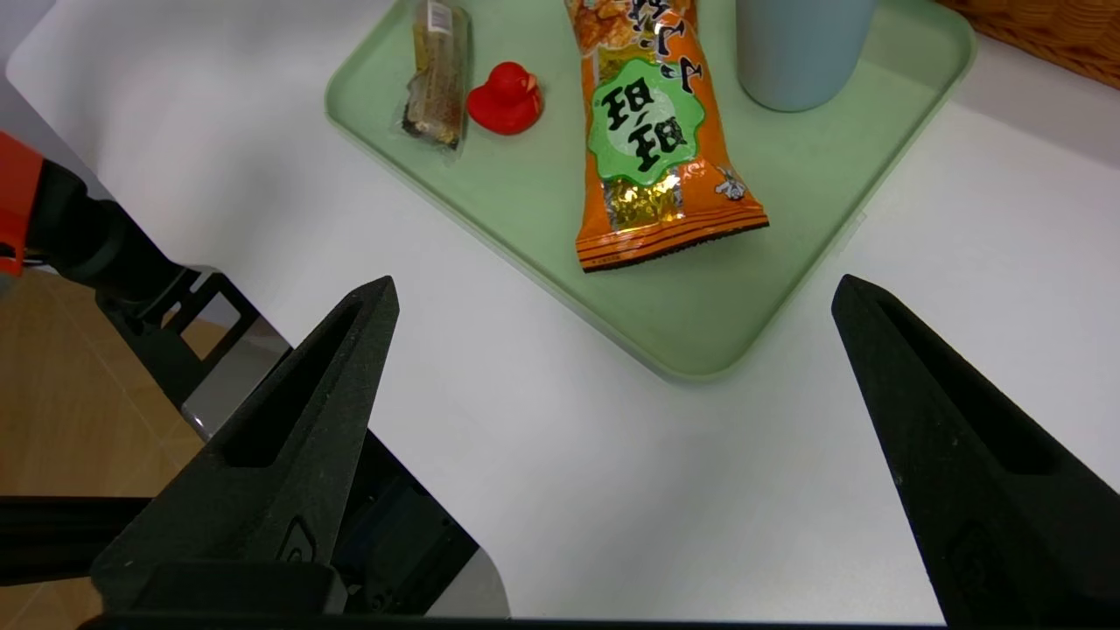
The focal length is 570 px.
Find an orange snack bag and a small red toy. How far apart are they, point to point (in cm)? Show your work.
Orange snack bag: at (670, 199), depth ≈ 31.8 cm
Small red toy: at (503, 101), depth ≈ 37.4 cm
Offset across the image ≈ 12.6 cm
Depth offset = 37.4 - 31.8 = 5.6 cm
Distance = sqrt(offset across the image^2 + depth offset^2) = sqrt(12.6^2 + 5.6^2) = 13.8 cm
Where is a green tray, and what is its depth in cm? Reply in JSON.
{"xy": [686, 304], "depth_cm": 33.1}
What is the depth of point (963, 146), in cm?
31.6
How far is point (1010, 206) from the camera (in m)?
0.301
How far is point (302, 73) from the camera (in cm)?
47.8
